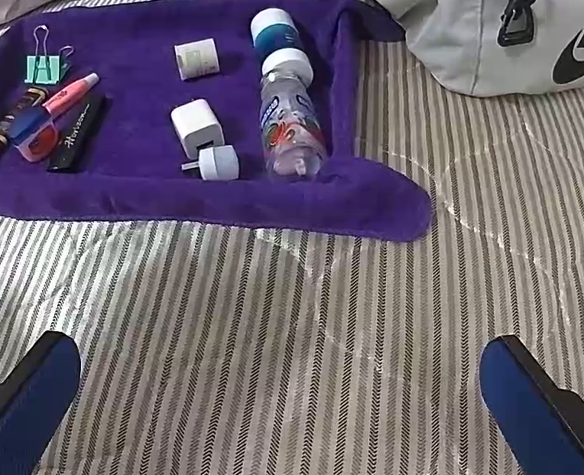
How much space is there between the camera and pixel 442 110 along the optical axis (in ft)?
1.100

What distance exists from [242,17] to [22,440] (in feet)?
1.219

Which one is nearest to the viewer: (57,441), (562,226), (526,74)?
(57,441)

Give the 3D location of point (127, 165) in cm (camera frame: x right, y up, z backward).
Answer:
(-11.6, 4.9, -31.3)

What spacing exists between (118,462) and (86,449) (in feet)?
0.066

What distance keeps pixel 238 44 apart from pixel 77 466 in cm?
33.8

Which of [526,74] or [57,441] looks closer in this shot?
[57,441]

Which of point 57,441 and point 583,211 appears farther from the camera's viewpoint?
point 583,211

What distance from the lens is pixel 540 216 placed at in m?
0.281

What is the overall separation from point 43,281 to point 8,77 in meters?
0.228

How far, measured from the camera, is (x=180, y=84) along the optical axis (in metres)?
0.354

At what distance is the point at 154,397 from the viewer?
23.4 centimetres

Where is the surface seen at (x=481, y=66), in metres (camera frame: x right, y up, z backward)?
(0.138, 0.122, -0.304)

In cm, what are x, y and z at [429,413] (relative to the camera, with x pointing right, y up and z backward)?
(7.0, -9.1, -22.3)

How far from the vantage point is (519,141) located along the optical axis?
1.035 feet

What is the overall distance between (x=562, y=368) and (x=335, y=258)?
150mm

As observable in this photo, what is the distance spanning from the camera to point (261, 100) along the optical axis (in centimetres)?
33.9

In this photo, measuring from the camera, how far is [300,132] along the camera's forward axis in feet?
0.893

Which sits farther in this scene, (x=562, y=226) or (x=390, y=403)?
(x=562, y=226)

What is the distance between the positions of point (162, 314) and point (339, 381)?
106mm

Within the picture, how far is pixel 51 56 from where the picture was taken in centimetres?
35.8

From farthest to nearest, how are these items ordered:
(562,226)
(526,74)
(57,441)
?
(526,74)
(562,226)
(57,441)

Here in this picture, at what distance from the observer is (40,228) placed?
0.963 ft
